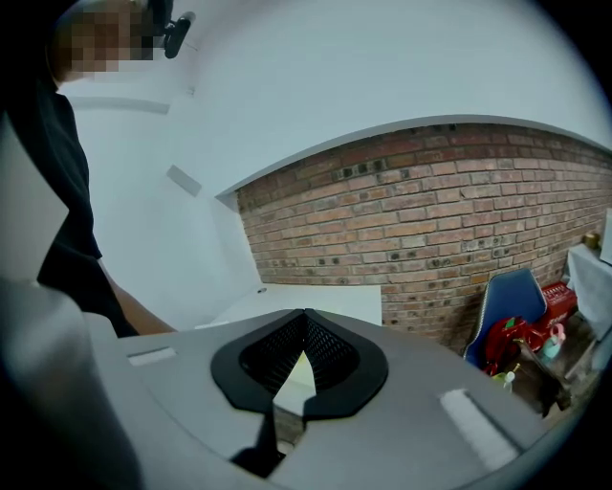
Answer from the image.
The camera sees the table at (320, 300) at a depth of 0.693 metres.
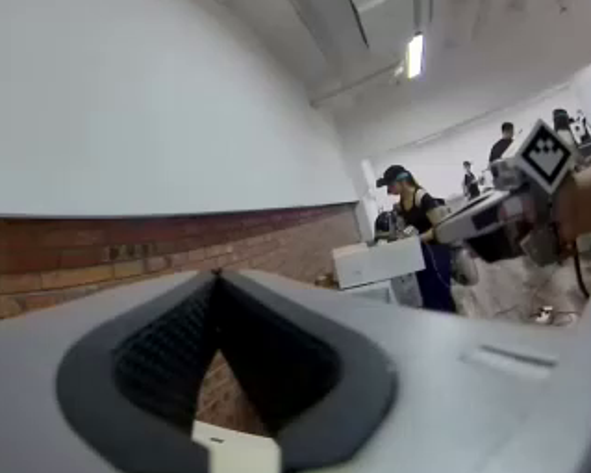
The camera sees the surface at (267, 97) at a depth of 2.008 metres.
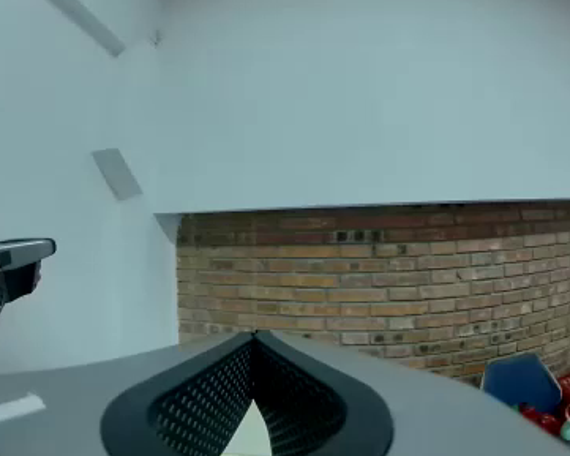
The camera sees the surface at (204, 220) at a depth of 1.020 metres.
